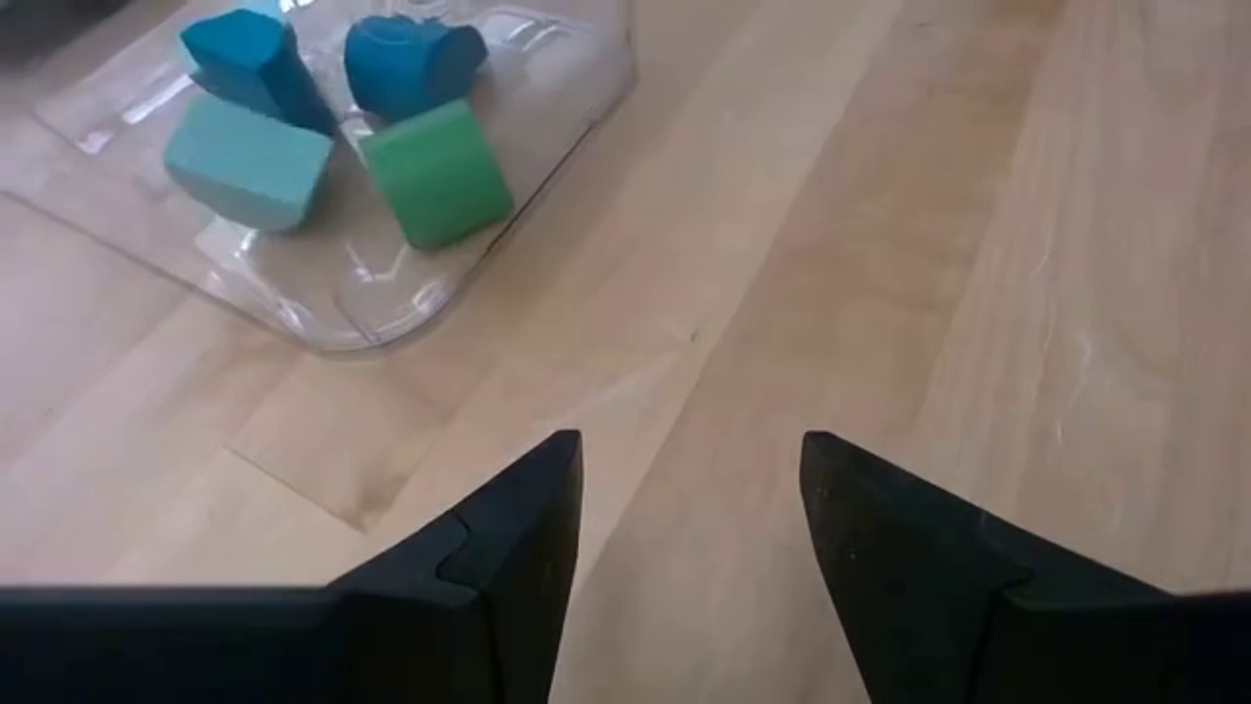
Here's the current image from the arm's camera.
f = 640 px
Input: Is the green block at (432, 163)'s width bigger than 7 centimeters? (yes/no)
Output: No.
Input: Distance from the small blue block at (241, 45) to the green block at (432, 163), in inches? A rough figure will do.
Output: 3 inches.
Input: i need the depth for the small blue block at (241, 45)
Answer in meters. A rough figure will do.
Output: 0.18 meters.
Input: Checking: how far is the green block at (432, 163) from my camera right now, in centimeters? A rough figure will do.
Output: 16 centimeters.
